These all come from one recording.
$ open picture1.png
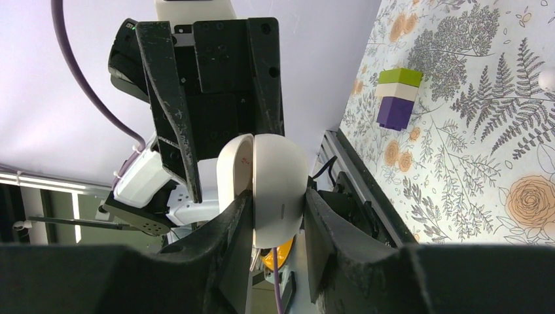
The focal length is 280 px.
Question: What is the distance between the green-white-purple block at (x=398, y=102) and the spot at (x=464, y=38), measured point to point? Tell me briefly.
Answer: Roughly 103 millimeters.

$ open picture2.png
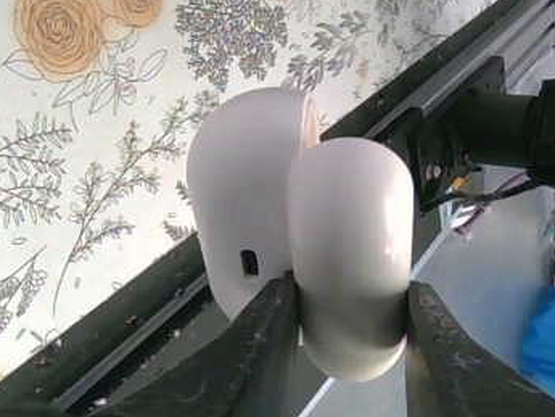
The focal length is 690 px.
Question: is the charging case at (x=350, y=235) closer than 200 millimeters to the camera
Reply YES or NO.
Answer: YES

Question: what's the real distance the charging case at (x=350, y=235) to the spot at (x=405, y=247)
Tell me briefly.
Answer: Around 14 millimeters.

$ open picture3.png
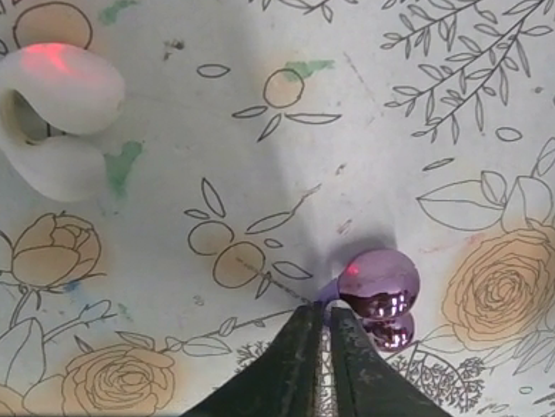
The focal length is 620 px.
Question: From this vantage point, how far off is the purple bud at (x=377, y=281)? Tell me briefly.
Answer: Approximately 145 millimeters.

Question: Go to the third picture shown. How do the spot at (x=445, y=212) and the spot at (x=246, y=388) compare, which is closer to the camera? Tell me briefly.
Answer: The spot at (x=246, y=388).

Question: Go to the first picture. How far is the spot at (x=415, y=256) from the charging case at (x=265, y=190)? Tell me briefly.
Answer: Approximately 93 millimeters.

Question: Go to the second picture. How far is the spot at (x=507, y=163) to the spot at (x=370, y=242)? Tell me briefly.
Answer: Best guess: 485 millimeters.

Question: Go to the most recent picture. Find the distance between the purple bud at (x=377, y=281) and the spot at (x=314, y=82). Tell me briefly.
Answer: I'd say 50 millimeters.

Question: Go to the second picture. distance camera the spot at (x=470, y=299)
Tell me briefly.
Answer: It's 691 millimeters away.

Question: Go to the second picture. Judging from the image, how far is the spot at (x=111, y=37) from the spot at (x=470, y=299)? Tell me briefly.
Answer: Estimated: 503 millimeters.

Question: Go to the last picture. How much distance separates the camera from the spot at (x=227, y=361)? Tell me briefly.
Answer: I'd estimate 155 millimeters.

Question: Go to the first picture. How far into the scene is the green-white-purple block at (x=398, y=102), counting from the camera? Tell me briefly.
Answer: Around 384 millimeters.

